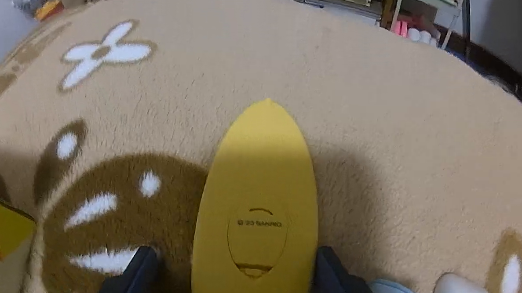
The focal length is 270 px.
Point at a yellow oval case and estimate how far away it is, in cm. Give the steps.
Position in the image: (256, 234)
Opposite edges: (195, 233), (314, 253)
Size in pixels = sqrt((314 - 195)**2 + (253 - 233)**2) = 121 px
Real size ~ 5.1 cm
Distance = focal length * real size / size in pixels = 270 * 5.1 / 121 = 11.4 cm
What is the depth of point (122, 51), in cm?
19.8
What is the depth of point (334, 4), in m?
0.71
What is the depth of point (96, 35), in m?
0.23
